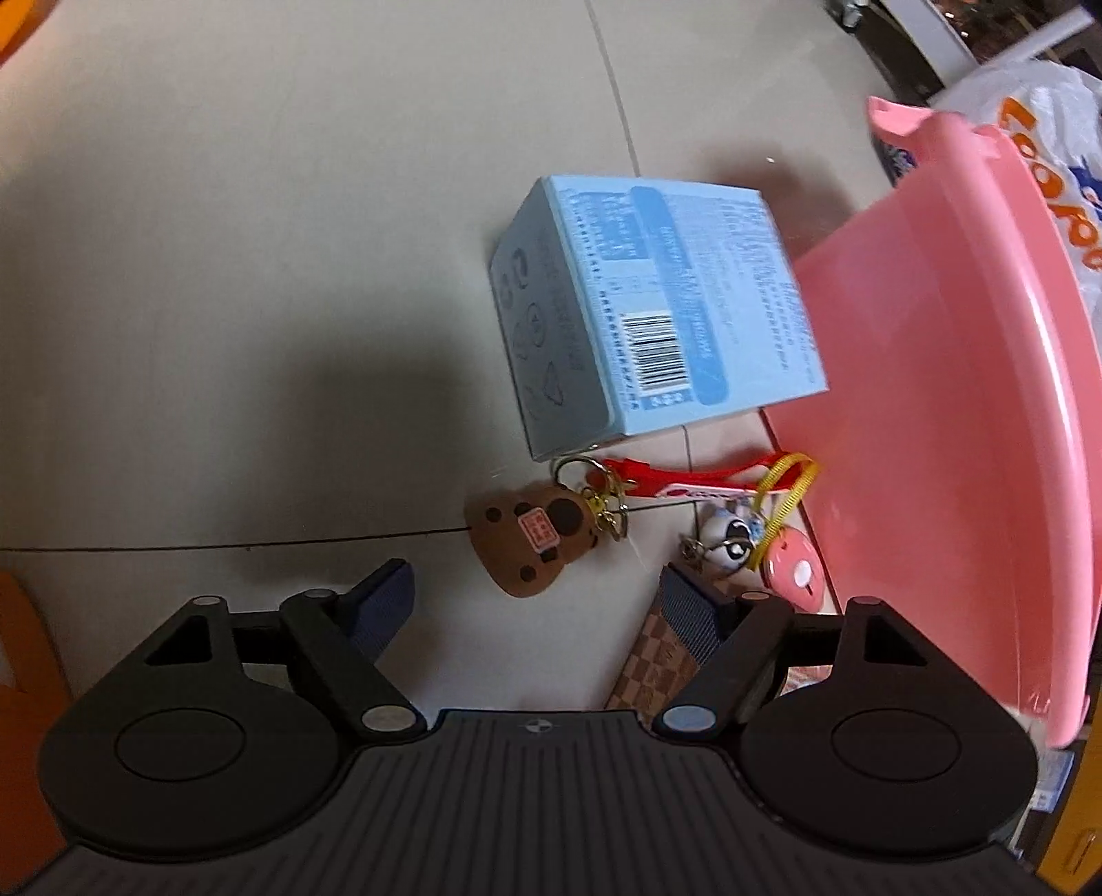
Does the light blue box at x=655, y=311 need a smaller clear spot on the shelf than the brown capybara keychain before the robot sets it down?
no

If a camera held a short fixed distance away must tile images to capture a whole object, which of the light blue box at x=655, y=311 or the brown capybara keychain would need fewer tiles?
the brown capybara keychain

